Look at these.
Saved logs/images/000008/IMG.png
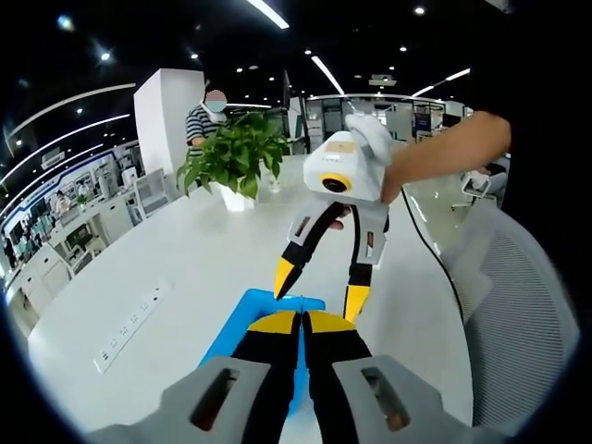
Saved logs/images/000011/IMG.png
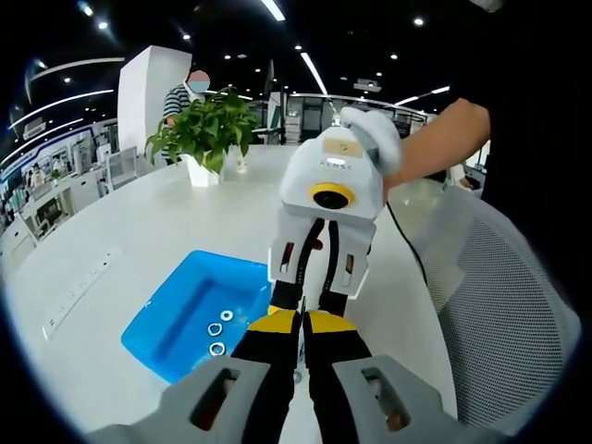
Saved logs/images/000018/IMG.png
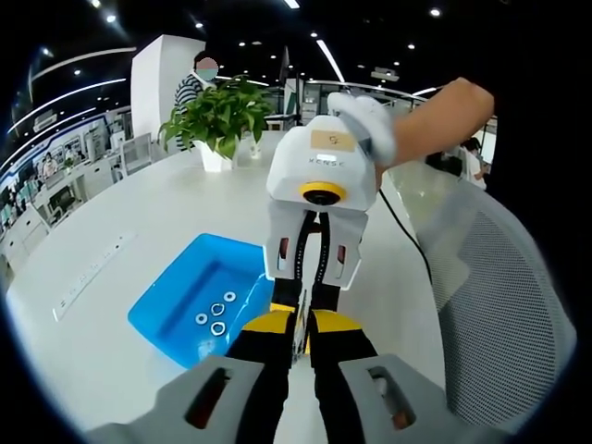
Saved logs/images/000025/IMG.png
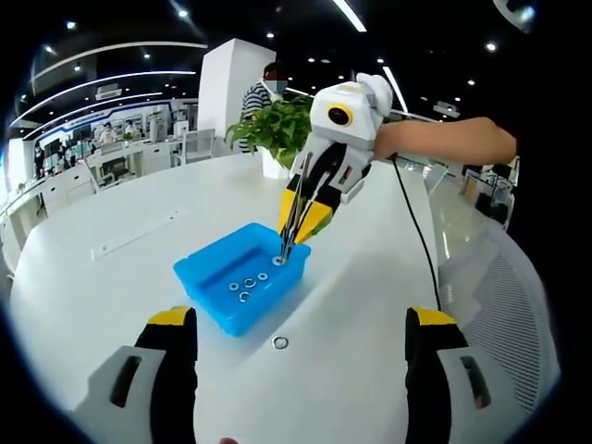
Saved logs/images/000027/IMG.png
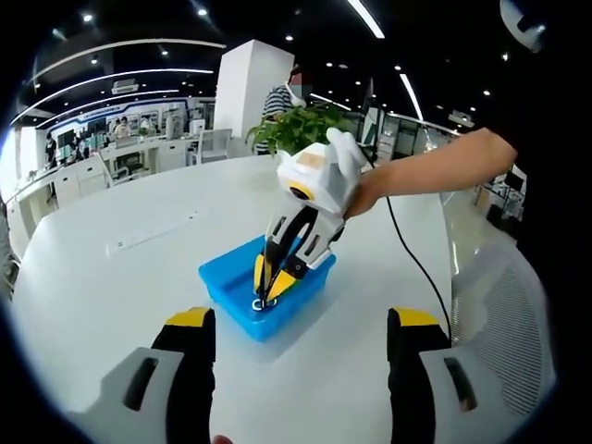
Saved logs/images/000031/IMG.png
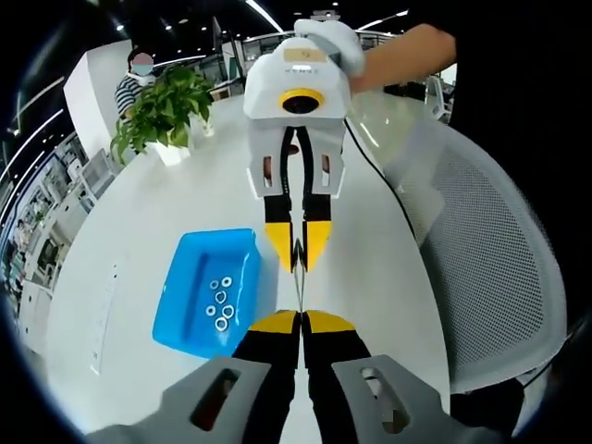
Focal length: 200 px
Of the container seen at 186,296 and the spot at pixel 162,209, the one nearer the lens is the container seen at 186,296.
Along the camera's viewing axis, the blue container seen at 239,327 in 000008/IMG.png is 0.24 meters out.
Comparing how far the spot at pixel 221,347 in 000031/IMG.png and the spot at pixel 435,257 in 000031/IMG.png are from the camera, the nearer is the spot at pixel 221,347 in 000031/IMG.png.
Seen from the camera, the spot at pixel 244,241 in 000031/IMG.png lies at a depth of 0.26 meters.
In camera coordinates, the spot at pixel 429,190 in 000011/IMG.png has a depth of 3.62 meters.
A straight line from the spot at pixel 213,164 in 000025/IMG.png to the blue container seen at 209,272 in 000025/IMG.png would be 0.83 meters long.
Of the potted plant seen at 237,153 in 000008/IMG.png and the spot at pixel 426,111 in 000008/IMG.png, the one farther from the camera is the spot at pixel 426,111 in 000008/IMG.png.
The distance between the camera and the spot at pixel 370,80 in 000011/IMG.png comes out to 4.07 meters.
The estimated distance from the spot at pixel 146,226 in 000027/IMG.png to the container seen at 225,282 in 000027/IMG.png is 0.29 meters.
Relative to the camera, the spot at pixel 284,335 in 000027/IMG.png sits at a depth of 0.22 meters.
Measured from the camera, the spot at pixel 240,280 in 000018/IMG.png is 0.26 meters away.
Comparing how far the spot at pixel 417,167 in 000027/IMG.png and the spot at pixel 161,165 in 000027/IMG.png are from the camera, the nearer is the spot at pixel 417,167 in 000027/IMG.png.
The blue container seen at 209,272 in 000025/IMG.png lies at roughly 0.27 meters from the camera.
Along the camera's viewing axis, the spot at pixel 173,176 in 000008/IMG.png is 2.45 meters out.
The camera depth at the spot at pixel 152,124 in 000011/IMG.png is 2.01 meters.
